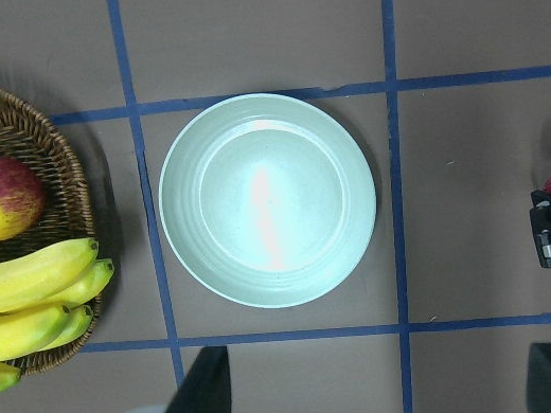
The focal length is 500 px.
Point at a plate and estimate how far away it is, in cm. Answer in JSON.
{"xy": [268, 196], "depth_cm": 46.4}
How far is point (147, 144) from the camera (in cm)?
46.3
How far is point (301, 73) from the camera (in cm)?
44.3
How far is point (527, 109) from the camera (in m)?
0.445
